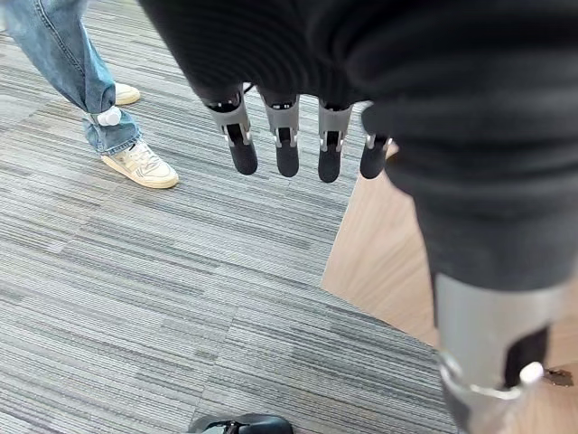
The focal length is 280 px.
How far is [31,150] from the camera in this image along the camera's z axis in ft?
2.74

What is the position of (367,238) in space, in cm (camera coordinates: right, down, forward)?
(10.0, 0.7, 39.5)

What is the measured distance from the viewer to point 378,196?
1.084ft

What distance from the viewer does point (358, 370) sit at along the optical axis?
0.56 m

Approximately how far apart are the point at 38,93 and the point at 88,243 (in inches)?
28.85

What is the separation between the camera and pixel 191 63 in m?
0.08

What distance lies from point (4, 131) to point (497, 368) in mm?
1296

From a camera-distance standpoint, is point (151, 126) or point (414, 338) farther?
point (151, 126)

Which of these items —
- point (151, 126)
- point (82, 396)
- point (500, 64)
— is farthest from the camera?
point (151, 126)

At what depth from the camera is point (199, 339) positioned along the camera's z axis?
1.884ft

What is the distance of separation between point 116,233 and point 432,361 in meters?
0.78

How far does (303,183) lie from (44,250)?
0.67 meters

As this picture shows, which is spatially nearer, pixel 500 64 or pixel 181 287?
pixel 500 64

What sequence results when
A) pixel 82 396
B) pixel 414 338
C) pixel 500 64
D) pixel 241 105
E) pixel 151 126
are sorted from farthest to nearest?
pixel 151 126 → pixel 414 338 → pixel 82 396 → pixel 241 105 → pixel 500 64

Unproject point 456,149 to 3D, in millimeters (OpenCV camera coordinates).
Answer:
(31, -16, 55)

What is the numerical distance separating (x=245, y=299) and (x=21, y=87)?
1.16 metres

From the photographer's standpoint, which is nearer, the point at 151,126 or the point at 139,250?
the point at 139,250

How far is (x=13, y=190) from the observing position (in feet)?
2.46

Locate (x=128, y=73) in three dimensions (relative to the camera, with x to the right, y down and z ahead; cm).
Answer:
(-65.4, -62.4, 111.3)

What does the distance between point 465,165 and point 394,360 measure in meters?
0.61

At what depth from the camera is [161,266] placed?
2.163ft

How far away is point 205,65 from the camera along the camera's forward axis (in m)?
0.08

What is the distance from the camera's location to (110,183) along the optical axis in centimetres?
79.3
